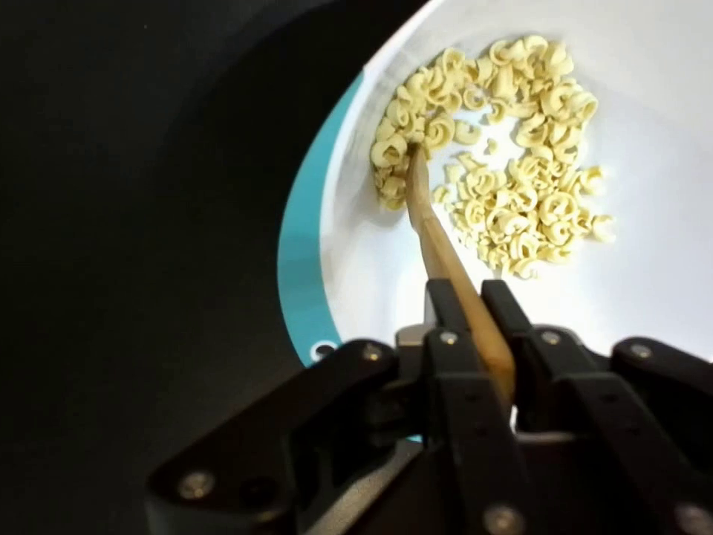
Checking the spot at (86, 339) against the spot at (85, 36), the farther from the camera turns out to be the spot at (86, 339).
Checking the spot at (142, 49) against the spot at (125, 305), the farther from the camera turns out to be the spot at (125, 305).
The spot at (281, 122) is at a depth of 38 centimeters.
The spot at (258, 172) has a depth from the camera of 39 centimeters.
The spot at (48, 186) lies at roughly 36 centimeters from the camera.
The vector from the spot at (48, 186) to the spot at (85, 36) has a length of 10 centimeters.
